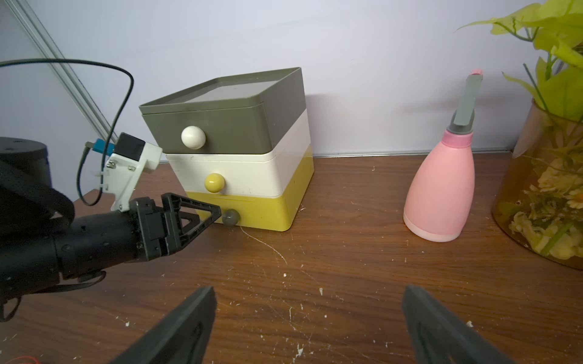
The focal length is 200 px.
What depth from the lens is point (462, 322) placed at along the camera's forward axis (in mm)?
68

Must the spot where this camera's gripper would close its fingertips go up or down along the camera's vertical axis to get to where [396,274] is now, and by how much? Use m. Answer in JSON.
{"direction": "down", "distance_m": 0.067}

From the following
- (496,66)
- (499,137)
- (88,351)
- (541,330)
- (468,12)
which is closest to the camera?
(541,330)

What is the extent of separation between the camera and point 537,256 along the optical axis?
0.887 ft

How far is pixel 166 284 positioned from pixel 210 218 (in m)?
0.131

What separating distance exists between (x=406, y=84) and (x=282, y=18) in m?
0.296

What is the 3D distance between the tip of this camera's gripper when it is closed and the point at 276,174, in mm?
228

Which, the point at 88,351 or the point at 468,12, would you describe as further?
the point at 468,12

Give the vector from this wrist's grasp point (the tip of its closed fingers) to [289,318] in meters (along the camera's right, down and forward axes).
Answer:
(-0.016, 0.109, 0.163)

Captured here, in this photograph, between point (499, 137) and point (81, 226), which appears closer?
point (81, 226)

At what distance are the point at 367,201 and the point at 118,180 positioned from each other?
0.390m

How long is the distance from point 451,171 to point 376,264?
15.3 cm

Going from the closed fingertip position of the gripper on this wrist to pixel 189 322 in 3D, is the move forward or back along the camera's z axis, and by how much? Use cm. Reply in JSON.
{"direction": "back", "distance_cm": 1.7}

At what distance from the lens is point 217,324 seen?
26.6 centimetres

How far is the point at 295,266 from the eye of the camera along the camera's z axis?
31.5 centimetres

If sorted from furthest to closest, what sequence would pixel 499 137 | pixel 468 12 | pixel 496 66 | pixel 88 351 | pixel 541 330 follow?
pixel 499 137 > pixel 496 66 > pixel 468 12 > pixel 88 351 > pixel 541 330

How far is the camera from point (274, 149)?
297 millimetres

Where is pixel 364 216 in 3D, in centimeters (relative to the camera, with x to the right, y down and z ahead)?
(11.5, 5.6, 37.4)

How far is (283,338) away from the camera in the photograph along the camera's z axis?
241 mm

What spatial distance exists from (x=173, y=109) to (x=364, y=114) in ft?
1.307

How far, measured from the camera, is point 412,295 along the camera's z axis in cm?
8.7

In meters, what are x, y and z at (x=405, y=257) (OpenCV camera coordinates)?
(0.152, 0.101, 0.299)

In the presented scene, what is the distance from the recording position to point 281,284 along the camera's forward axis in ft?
0.967

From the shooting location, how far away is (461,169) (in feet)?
0.838

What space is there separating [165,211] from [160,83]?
0.463 meters

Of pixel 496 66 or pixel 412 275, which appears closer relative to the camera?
pixel 412 275

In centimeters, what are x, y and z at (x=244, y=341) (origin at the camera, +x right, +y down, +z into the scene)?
(-6.9, 17.7, 24.5)
